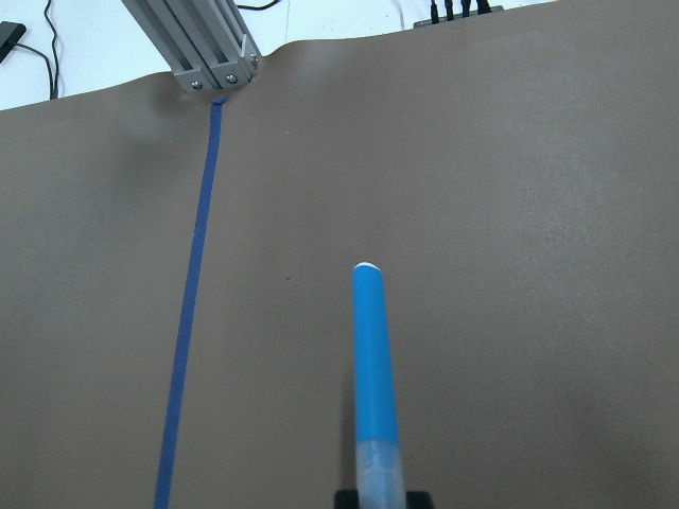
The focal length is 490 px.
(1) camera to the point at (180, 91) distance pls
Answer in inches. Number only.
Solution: 17.3
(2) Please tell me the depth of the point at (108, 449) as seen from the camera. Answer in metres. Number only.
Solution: 0.315
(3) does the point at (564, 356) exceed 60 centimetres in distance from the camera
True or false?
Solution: false
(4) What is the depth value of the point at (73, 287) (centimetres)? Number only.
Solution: 37.9
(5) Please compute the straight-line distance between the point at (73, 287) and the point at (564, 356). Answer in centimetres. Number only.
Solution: 34.9
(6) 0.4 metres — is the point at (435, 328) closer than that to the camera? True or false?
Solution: true
